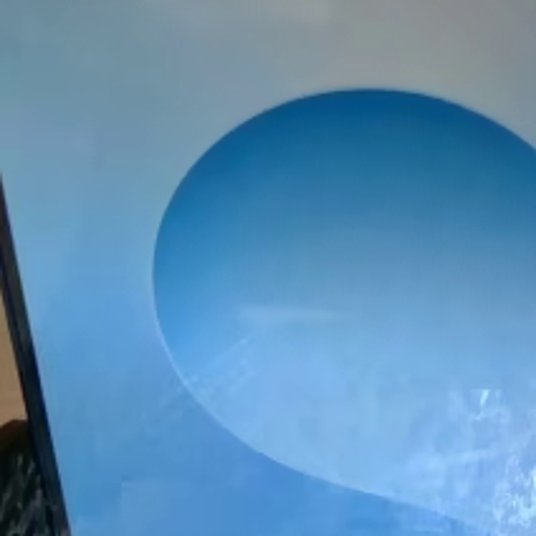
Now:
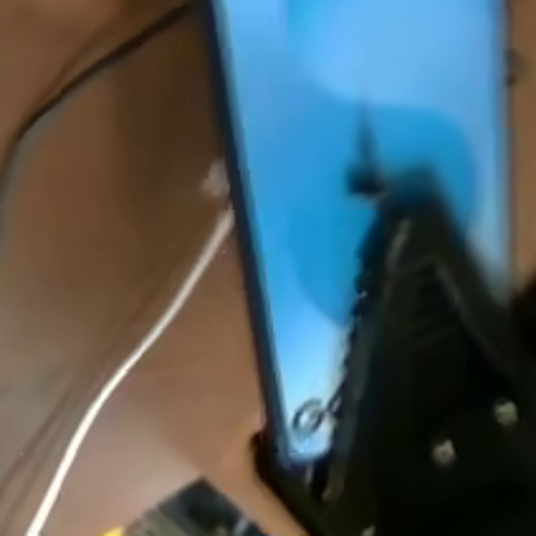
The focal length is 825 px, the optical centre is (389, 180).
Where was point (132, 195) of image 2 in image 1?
hidden
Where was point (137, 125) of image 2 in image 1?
hidden
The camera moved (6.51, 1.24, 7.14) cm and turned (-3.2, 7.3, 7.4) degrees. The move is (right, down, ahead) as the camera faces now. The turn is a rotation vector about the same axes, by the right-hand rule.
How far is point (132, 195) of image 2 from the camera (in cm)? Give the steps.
In image 1: hidden, so can't triangulate
Depth by eye ≈ 42.6 cm
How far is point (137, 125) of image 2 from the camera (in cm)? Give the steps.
In image 1: hidden, so can't triangulate
Depth by eye ≈ 39.2 cm
